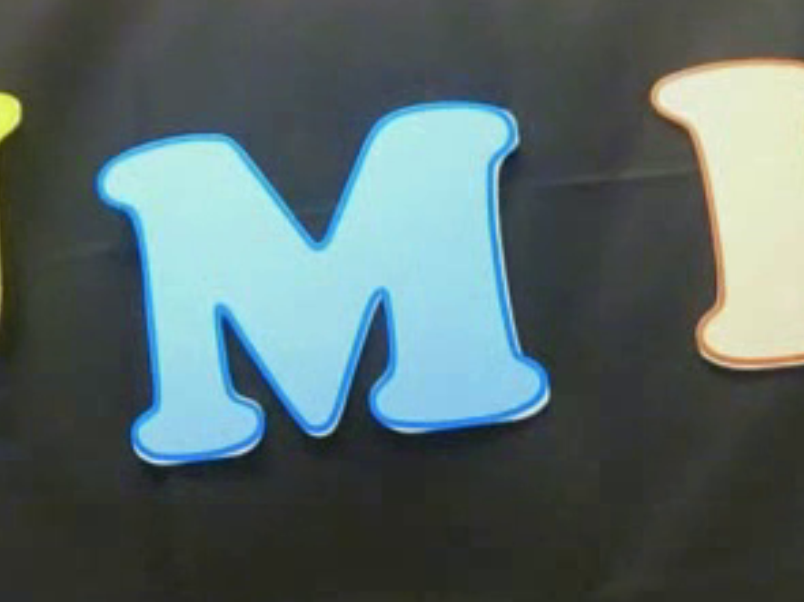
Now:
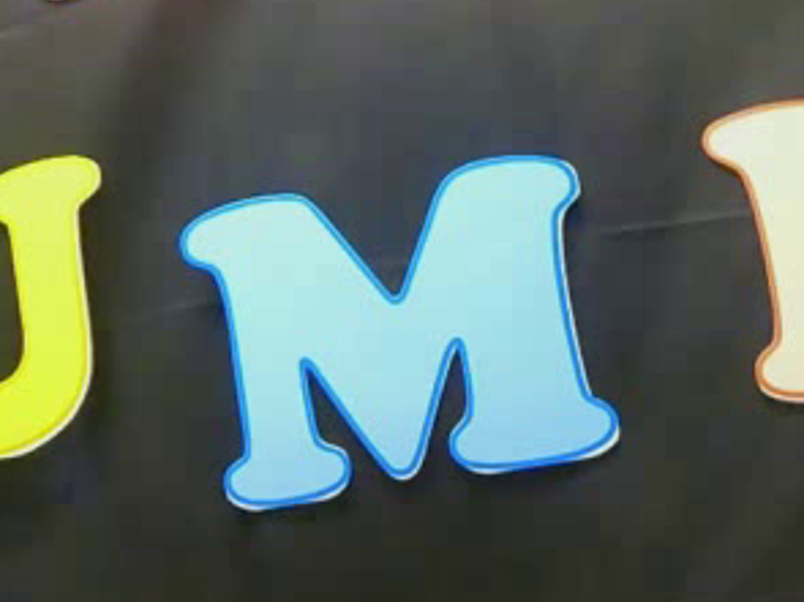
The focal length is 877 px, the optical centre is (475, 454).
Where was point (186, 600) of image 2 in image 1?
[89, 561]
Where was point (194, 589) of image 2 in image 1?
[98, 549]
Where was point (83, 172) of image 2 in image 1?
[3, 109]
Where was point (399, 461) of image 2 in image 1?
[315, 416]
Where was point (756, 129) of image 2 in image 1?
[707, 87]
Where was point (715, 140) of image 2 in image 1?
[664, 96]
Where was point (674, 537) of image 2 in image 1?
[603, 507]
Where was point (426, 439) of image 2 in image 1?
[345, 395]
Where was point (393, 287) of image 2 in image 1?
[317, 234]
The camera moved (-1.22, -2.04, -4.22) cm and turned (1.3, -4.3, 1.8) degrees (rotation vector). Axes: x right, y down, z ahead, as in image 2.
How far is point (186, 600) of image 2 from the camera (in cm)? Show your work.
Match in image 1: (89, 561)
Lens distortion: too large to triangulate
Depth by eye ≈ 75.4 cm
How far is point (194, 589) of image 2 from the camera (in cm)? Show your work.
Match in image 1: (98, 549)
Lens distortion: too large to triangulate
Depth by eye ≈ 75.3 cm
